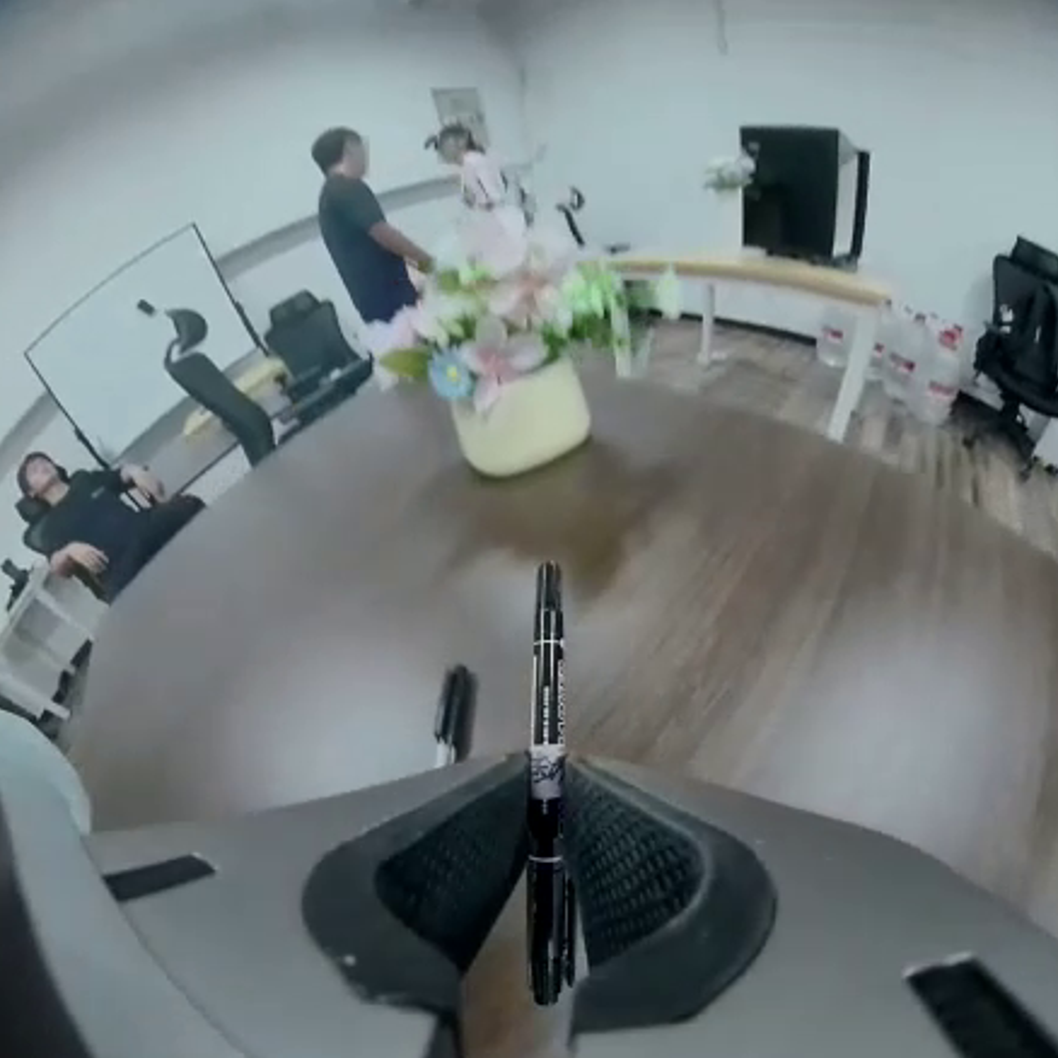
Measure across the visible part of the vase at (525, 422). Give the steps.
Actual size ≈ 11.8 cm
Opposite edges: (461, 450), (583, 397)
Apparent size = sqrt((583 - 461)^2 + (450 - 397)^2) = 133 px
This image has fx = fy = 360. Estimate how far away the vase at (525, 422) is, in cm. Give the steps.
Depth = focal length * actual size / apparent size = 360 * 11.8 / 133 = 31.9 cm
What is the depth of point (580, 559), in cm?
25.3
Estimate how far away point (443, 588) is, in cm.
26.1
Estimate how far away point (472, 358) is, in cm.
23.0
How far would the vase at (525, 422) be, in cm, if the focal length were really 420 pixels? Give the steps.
Depth = focal length * actual size / apparent size = 420 * 11.8 / 133 = 37.3 cm
